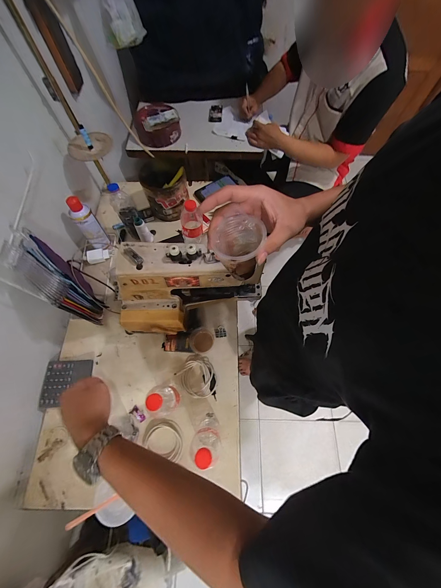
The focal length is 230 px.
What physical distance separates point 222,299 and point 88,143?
59.4cm

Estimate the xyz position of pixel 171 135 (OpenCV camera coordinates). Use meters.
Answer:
(-0.204, -0.662, 0.982)

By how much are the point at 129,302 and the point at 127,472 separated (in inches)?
16.36

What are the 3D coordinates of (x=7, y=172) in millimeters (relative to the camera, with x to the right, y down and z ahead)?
(-592, -338, 651)

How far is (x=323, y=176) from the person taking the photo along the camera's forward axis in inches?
42.11

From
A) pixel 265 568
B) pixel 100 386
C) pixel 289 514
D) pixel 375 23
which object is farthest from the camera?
pixel 375 23

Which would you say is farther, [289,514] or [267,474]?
[267,474]

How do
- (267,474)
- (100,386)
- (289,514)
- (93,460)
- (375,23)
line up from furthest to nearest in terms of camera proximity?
(267,474)
(375,23)
(100,386)
(93,460)
(289,514)

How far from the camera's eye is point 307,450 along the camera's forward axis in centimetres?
128.2

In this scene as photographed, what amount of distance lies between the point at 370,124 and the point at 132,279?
954mm

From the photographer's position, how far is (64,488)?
575mm

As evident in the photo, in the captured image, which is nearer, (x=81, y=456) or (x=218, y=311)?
(x=81, y=456)

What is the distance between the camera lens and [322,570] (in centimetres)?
16.2

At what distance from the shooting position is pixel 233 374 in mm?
687

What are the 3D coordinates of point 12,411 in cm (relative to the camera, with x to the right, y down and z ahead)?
(-55.2, 31.1, 62.3)

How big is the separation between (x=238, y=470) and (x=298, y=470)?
0.89 meters

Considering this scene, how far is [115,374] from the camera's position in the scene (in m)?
0.68

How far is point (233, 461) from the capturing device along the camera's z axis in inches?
23.29

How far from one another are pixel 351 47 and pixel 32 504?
1.71 metres

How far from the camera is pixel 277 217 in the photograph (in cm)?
31.3

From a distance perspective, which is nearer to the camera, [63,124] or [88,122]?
[63,124]

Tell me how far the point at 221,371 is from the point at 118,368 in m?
0.30

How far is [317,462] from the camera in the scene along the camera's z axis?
1.25 m
